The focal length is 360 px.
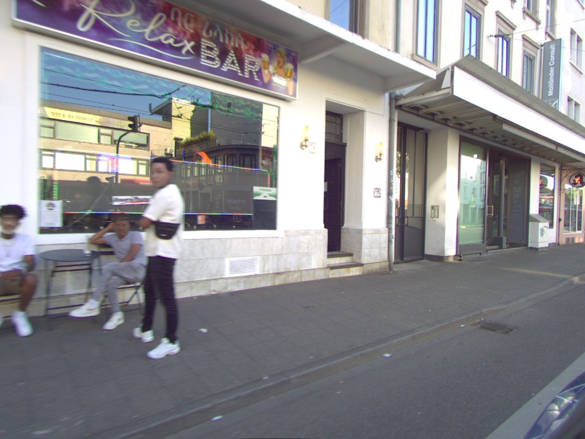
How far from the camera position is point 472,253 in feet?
36.9

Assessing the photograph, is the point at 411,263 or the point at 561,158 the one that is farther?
the point at 561,158

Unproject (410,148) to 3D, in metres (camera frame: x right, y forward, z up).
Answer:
(3.53, 11.04, 2.04)

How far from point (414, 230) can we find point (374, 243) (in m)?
3.30

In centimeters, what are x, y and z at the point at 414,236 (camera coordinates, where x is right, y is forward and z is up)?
(355, 1080, -47)

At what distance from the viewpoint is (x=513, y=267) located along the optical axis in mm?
9800

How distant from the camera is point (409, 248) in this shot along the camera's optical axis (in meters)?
10.9

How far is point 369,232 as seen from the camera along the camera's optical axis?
25.9 feet

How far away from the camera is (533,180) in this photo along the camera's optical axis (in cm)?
1416

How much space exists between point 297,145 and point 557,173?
48.5 feet

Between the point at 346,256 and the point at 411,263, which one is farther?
the point at 411,263

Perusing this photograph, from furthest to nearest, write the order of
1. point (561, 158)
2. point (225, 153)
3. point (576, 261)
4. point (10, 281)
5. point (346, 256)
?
point (561, 158) > point (576, 261) > point (225, 153) > point (346, 256) > point (10, 281)

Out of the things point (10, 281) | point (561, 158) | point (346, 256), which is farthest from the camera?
point (561, 158)

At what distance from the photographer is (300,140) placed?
6.67m

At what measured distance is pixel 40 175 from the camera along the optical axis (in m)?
4.12

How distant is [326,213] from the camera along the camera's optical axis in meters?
8.59

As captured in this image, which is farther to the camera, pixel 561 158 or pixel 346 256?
pixel 561 158

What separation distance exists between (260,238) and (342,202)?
2.78 metres

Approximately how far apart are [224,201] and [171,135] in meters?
6.01

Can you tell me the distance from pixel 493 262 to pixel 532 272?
1013mm

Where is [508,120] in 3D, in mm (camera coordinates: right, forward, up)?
(5437, 9369, 2398)

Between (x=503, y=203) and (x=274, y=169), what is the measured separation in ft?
34.3

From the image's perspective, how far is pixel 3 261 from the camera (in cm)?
355
